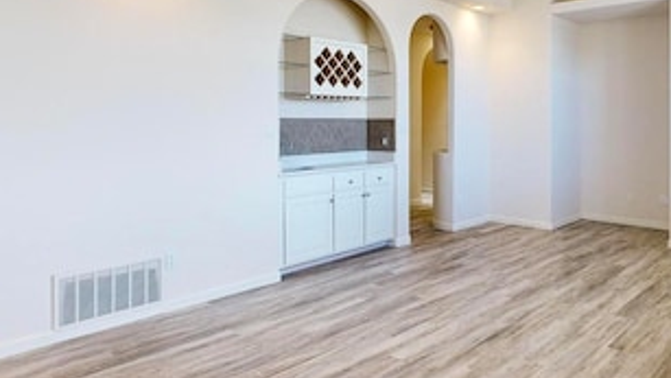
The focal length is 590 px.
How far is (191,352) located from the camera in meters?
3.69

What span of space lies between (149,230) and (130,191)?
0.31 m

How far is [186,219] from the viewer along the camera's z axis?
4456mm

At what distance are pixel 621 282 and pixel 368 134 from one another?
120 inches

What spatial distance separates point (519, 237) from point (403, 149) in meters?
1.63

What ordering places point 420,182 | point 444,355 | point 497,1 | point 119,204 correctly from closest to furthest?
point 444,355, point 119,204, point 497,1, point 420,182

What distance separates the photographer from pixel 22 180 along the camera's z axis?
147 inches

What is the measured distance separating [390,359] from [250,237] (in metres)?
1.79

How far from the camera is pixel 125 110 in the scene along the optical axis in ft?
13.4

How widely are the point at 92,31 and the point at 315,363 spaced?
8.04 feet

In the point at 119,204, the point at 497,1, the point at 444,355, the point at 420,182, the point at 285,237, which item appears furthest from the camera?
the point at 420,182

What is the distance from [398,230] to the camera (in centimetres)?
616

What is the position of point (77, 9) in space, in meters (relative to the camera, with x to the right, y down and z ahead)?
(-1.56, -1.12, 3.79)

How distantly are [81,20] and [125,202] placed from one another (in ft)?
3.89

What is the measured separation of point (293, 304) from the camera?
448cm

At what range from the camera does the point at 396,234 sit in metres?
6.15

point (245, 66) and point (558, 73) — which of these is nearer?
point (245, 66)

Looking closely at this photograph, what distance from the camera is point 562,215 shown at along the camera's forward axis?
22.9ft

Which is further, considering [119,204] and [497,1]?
[497,1]

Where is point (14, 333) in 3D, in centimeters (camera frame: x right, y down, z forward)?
(-179, 79, 379)

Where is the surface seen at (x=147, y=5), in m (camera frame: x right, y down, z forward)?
(-1.24, -1.25, 4.07)

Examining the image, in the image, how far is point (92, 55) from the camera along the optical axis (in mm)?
3896

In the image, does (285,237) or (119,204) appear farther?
(285,237)
